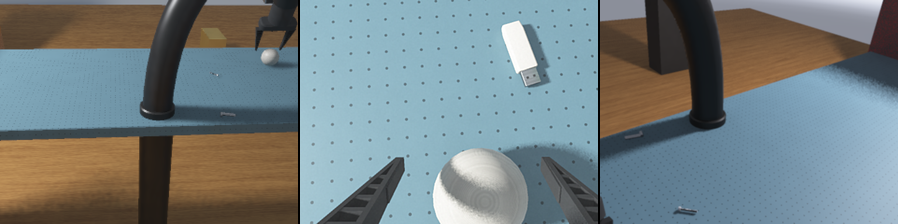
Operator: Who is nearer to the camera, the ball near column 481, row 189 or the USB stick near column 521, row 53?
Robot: the ball
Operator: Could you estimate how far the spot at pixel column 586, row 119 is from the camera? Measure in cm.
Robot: 20.0 cm
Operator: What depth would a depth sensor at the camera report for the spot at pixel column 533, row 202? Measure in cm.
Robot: 19.1 cm
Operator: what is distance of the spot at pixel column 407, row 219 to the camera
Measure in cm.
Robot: 19.2 cm
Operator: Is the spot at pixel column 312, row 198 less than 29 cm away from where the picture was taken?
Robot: yes
